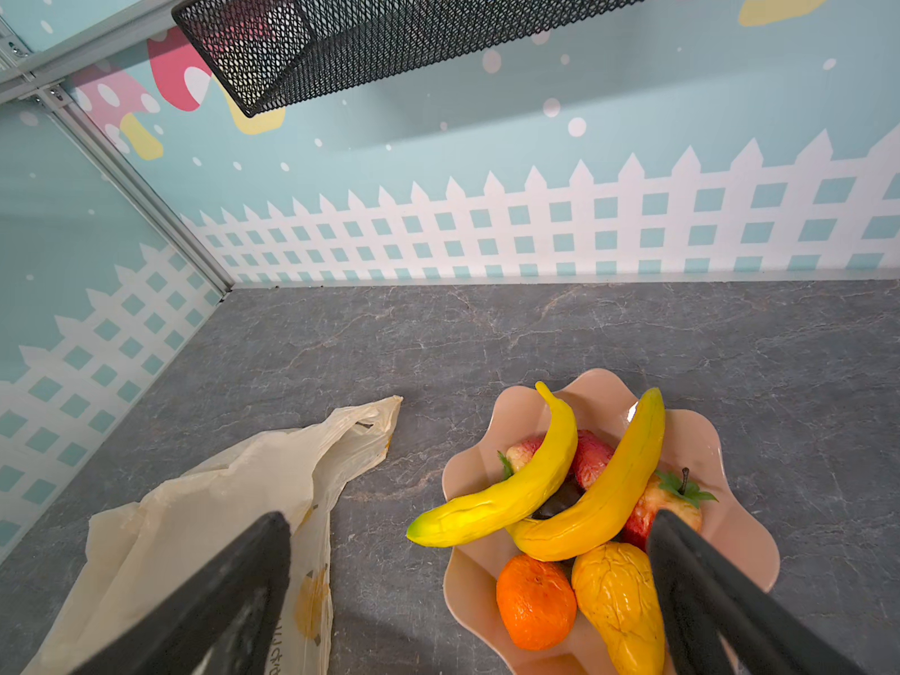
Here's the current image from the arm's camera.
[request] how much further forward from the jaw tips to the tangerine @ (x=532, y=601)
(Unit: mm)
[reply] 104 millimetres
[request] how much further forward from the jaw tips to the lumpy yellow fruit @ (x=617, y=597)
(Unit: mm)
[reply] 97 millimetres
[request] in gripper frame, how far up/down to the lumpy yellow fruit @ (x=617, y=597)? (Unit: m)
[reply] 0.189 metres down
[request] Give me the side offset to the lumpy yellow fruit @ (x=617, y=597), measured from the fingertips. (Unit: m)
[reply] 0.103 metres to the right
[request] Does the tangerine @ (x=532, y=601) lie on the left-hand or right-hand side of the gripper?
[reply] right
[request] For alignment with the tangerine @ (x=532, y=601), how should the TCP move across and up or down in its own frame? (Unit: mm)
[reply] 46 millimetres to the right, 206 millimetres down
